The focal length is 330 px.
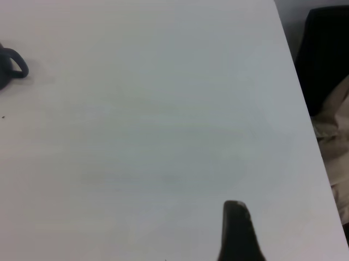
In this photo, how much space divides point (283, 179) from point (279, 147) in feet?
0.179

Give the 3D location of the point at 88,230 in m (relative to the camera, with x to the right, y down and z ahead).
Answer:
(-0.113, 0.133, 0.452)

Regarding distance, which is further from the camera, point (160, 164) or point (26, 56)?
point (26, 56)

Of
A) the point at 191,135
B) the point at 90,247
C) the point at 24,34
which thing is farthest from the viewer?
the point at 24,34

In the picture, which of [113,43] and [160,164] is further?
[113,43]

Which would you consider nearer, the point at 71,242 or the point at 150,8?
the point at 71,242

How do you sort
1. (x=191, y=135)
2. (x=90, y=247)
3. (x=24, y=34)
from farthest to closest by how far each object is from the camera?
(x=24, y=34), (x=191, y=135), (x=90, y=247)

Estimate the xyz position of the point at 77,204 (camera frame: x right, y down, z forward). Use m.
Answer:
(-0.132, 0.100, 0.470)

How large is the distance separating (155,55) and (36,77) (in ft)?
0.689

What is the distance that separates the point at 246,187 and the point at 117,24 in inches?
15.47

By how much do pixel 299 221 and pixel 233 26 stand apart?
38.9cm

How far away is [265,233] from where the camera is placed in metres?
0.462

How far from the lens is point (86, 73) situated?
1.908ft

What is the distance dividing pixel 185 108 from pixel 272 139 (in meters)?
0.152

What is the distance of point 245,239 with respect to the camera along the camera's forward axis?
9.7cm

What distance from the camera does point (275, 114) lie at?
56.0 cm

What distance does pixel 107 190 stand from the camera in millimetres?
481

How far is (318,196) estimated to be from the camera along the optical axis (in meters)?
0.492

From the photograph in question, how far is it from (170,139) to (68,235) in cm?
20.4

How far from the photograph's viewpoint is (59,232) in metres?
0.450

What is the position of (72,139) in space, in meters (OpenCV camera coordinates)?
(-0.155, 0.010, 0.519)

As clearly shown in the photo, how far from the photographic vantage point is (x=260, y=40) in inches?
25.31

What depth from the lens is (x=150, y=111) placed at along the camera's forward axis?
551mm
